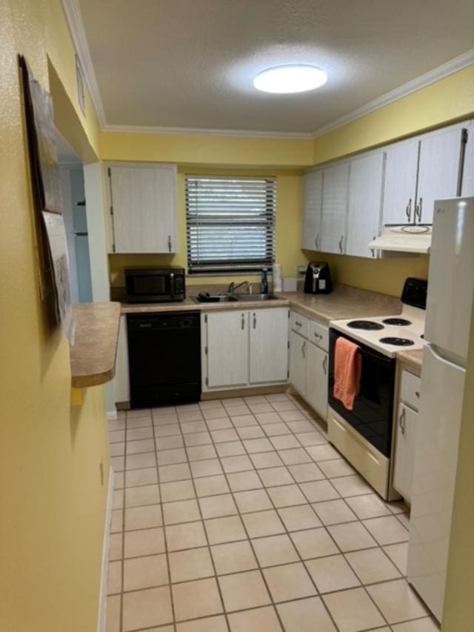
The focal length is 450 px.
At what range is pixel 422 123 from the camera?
8.97 ft

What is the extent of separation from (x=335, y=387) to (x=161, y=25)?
238 centimetres

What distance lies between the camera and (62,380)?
4.11 ft

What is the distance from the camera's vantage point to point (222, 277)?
4734 mm

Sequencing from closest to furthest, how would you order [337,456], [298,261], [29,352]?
1. [29,352]
2. [337,456]
3. [298,261]

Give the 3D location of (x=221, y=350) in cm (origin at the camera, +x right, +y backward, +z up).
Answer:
(-15, -418, -32)

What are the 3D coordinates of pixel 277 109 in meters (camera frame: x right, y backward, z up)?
(0.30, -3.33, 1.54)

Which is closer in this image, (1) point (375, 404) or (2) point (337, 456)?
(1) point (375, 404)

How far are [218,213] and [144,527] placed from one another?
3.11 m

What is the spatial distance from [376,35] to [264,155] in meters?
2.16

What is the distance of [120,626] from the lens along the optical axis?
188 centimetres

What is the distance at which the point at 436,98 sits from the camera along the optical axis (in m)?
2.61

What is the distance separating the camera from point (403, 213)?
3.04 meters

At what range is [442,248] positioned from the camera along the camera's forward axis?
1901 millimetres

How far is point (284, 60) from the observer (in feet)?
7.84

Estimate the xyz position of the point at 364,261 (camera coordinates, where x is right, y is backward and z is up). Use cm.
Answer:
(118, -413, 51)

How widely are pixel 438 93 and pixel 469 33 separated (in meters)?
0.53

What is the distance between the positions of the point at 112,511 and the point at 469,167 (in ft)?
9.22

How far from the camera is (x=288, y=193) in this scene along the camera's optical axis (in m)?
4.79

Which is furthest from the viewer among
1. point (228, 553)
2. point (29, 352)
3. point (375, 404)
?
point (375, 404)

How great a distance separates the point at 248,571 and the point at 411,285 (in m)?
2.24

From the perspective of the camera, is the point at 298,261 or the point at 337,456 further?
the point at 298,261

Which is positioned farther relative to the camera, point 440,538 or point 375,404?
point 375,404
